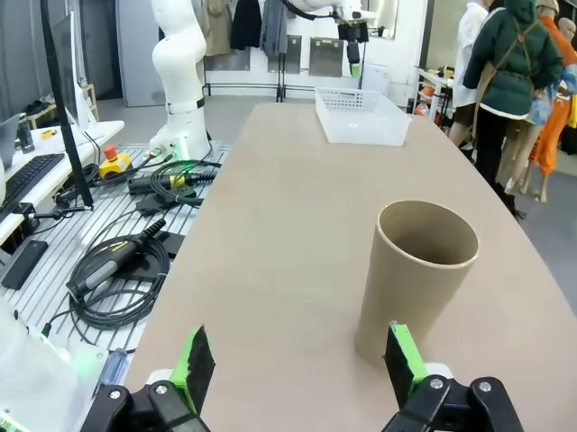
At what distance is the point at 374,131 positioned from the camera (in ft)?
2.424

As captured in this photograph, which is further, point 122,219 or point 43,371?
point 122,219

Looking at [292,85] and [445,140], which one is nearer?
[445,140]

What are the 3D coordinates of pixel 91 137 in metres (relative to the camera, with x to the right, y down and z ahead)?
(-0.703, -0.326, 0.988)

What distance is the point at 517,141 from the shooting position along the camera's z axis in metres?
1.802

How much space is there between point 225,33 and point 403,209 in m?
3.789

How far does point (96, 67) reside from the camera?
3815 mm

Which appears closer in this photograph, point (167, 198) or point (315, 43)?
point (167, 198)

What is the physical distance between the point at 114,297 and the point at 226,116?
9.782 ft

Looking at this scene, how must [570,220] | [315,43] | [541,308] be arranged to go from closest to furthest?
[541,308] < [570,220] < [315,43]

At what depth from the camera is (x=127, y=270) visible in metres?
0.586

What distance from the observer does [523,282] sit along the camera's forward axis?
40.9cm

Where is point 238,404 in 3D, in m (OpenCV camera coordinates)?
(-0.048, 0.166, 0.277)

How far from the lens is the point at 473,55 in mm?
1497

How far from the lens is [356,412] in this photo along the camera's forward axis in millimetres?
274

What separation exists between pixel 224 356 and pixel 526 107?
201.8 cm

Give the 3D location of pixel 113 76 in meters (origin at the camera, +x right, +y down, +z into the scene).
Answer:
(-2.750, -2.387, 4.216)

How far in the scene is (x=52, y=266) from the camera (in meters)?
0.585

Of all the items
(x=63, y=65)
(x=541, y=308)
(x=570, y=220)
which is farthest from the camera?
(x=570, y=220)

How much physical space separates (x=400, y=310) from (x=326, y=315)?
0.426 ft

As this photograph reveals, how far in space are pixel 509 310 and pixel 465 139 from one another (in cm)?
217.0

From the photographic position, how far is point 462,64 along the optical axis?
1.756 meters

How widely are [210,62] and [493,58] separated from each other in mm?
3212
